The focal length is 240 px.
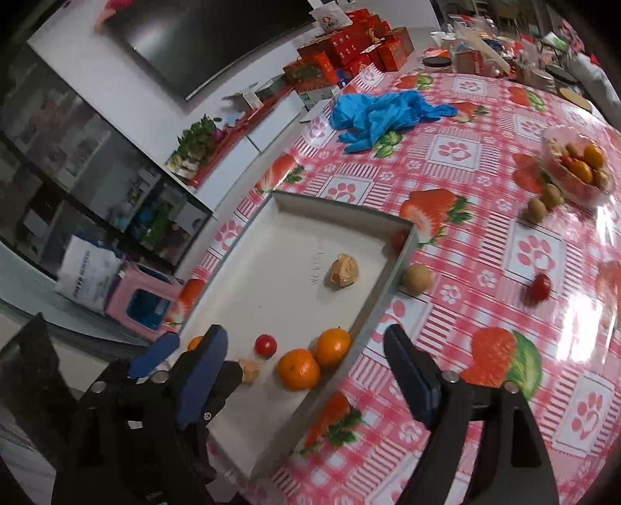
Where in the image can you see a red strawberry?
[538, 288]

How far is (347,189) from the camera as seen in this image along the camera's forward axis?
0.309m

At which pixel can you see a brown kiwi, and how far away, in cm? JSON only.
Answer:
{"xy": [417, 278], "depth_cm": 19.0}

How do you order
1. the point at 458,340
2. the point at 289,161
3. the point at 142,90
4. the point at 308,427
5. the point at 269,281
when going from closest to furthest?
the point at 458,340 < the point at 308,427 < the point at 269,281 < the point at 289,161 < the point at 142,90

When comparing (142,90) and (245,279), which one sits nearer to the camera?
(245,279)

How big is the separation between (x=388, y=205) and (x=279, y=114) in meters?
1.721

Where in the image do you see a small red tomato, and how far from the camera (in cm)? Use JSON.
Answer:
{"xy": [266, 345], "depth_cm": 23.0}

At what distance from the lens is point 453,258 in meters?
0.199

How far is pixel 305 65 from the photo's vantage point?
1.289 metres

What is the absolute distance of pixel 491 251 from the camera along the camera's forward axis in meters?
0.179

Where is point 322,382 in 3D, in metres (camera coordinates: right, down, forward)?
(0.017, 0.108, 0.203)

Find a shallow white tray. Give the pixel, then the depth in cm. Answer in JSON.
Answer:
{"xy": [286, 218], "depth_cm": 33.3}

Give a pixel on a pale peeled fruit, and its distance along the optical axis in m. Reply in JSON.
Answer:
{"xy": [344, 270], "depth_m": 0.222}

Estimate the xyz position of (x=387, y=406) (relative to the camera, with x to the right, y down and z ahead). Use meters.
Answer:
(0.071, 0.120, 0.169)

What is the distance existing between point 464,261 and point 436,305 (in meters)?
0.052

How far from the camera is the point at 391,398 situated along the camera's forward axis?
0.171m

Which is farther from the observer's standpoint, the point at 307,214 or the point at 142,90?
the point at 142,90

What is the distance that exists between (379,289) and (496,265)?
0.121 meters

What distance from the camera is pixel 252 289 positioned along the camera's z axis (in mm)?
301

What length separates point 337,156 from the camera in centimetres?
35.4

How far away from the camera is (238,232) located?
350 millimetres

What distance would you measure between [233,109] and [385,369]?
201.1 cm
